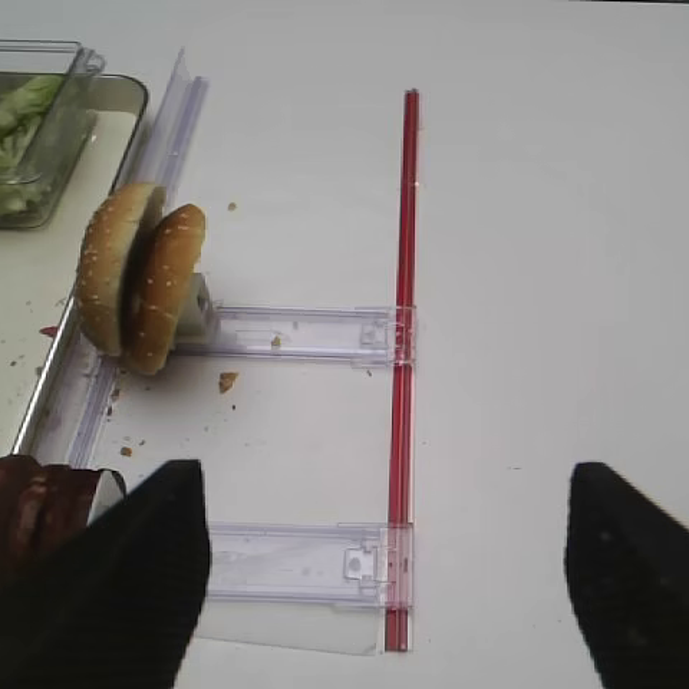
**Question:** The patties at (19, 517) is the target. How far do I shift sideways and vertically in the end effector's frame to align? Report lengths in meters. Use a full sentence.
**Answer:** Aligning the claw with the patties at (19, 517) in the gripper's frame takes 0.147 m to the left and 0.102 m down.

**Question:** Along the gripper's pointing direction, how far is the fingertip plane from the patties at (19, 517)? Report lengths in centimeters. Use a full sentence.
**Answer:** The patties at (19, 517) lies ahead of the gripper tips, along the gripper axis, by 13.6 cm.

